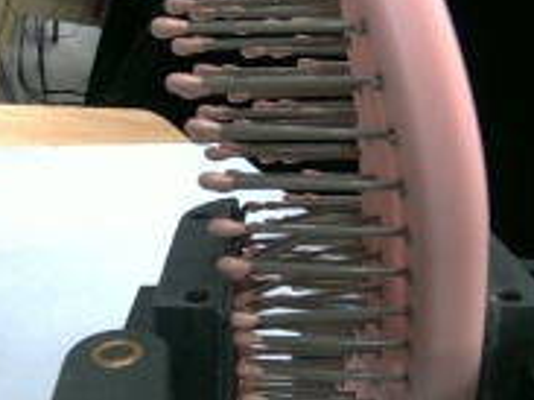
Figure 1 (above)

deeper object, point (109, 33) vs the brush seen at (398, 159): point (109, 33)
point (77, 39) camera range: 206 cm
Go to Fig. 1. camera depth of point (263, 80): 9 cm
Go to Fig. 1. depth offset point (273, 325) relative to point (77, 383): 2 cm
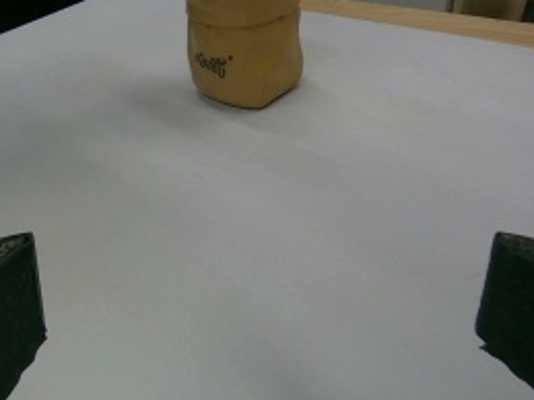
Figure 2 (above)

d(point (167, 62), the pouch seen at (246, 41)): 14 cm
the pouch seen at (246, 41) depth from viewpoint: 29 cm
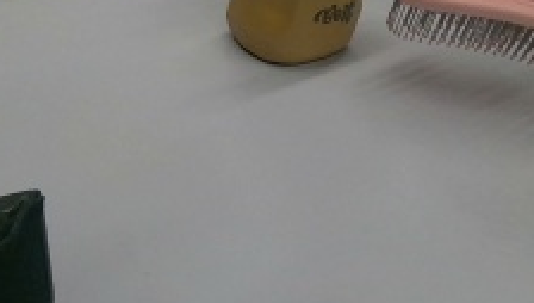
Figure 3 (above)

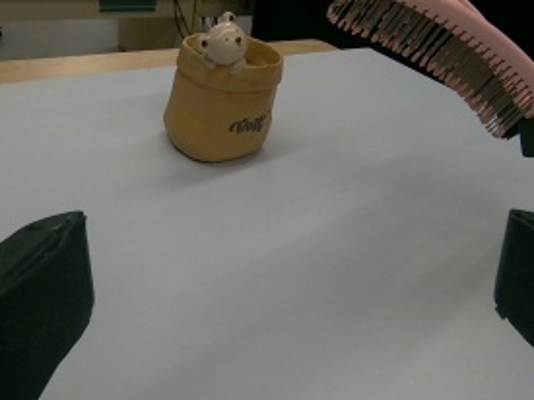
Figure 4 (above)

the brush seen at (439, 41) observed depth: 20 cm
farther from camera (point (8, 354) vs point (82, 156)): point (82, 156)
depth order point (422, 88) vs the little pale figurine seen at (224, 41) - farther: point (422, 88)
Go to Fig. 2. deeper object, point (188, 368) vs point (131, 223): point (131, 223)
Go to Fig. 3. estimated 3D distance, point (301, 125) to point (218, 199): 8 cm
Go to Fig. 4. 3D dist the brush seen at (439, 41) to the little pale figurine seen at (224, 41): 13 cm
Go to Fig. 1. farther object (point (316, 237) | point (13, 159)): point (13, 159)
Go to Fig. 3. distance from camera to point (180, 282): 19 cm
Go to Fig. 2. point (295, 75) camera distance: 33 cm
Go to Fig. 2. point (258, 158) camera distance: 27 cm
